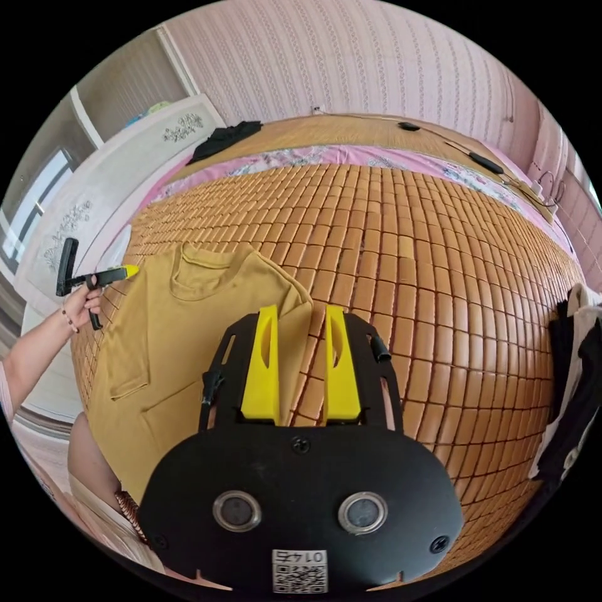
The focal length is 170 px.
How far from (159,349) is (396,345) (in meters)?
0.331

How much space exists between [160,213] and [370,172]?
696mm

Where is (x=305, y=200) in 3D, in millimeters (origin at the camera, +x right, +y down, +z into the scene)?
(4, -193, 288)

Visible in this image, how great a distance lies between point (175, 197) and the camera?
0.492 meters

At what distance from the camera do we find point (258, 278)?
0.778 ft

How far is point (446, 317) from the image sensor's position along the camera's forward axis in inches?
6.33

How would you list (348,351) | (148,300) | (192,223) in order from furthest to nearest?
(192,223) > (148,300) > (348,351)

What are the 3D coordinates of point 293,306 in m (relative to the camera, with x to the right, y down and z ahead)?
(-0.011, 0.001, 0.203)

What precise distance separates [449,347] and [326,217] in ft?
0.811

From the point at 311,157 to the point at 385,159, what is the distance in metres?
0.203

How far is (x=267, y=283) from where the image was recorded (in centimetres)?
23.0

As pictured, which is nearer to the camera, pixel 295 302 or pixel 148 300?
pixel 295 302

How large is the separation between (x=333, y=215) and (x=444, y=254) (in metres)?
0.180

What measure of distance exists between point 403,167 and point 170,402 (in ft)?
2.085

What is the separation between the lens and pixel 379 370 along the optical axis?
0.239ft

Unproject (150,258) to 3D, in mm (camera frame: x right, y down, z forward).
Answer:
(-384, -120, 336)

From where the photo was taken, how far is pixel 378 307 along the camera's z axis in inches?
7.21

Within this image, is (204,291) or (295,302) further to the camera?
(204,291)

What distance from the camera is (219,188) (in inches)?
16.13

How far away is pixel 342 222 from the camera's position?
24.6 cm

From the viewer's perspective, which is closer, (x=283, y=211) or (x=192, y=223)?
(x=283, y=211)

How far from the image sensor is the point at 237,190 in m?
0.376

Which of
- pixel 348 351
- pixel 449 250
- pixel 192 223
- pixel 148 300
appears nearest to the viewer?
pixel 348 351
